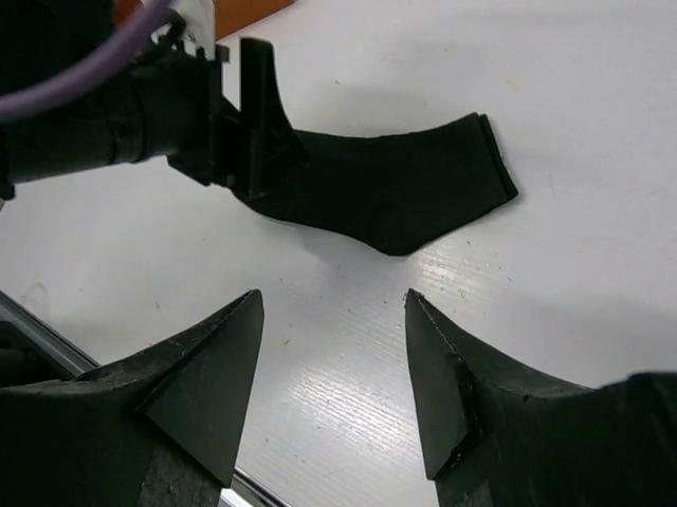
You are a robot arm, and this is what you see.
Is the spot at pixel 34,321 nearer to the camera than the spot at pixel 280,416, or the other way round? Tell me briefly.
The spot at pixel 280,416.
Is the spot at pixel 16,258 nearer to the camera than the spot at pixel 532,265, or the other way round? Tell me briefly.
The spot at pixel 532,265.
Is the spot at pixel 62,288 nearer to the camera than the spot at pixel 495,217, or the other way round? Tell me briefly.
The spot at pixel 495,217.
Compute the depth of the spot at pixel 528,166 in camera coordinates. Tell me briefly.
Looks like 30.8 centimetres.
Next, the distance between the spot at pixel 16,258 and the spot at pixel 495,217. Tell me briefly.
Just about 62.0 centimetres.
